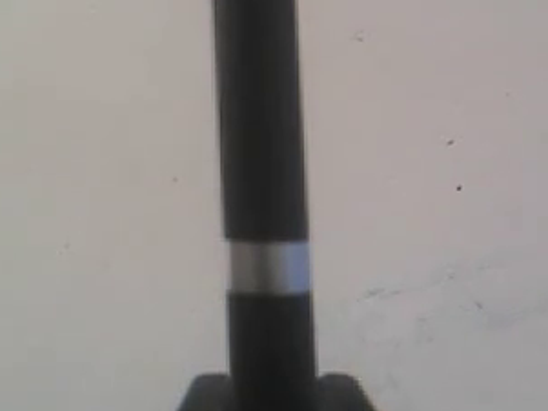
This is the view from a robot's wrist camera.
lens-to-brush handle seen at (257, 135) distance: 10 cm
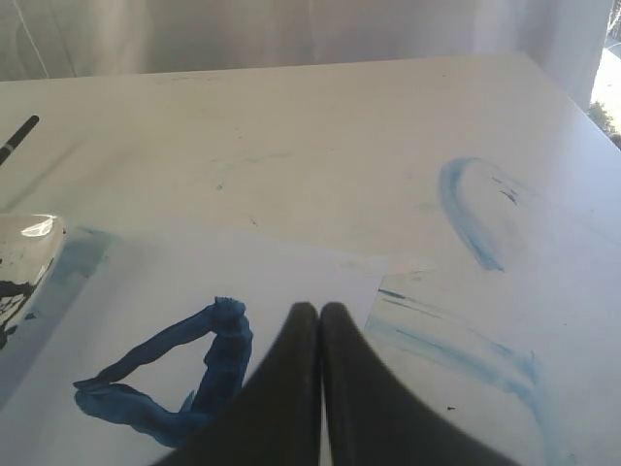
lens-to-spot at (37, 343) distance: 32 cm
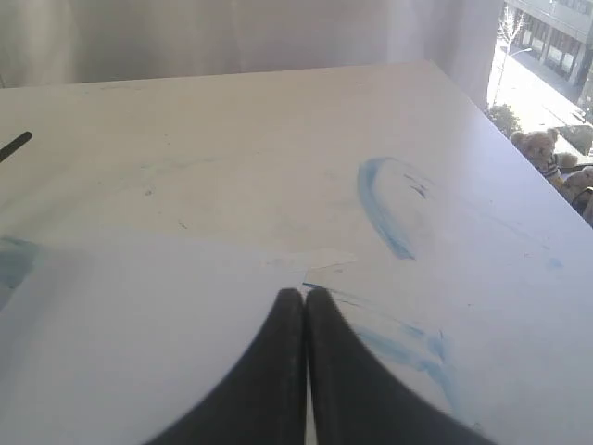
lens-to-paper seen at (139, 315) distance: 32 cm
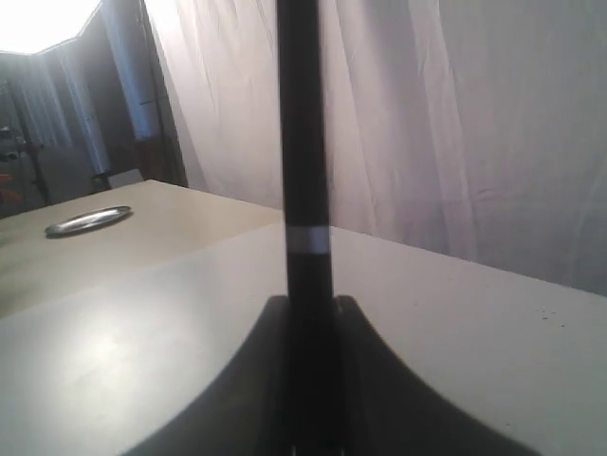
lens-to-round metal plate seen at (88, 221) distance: 140 cm
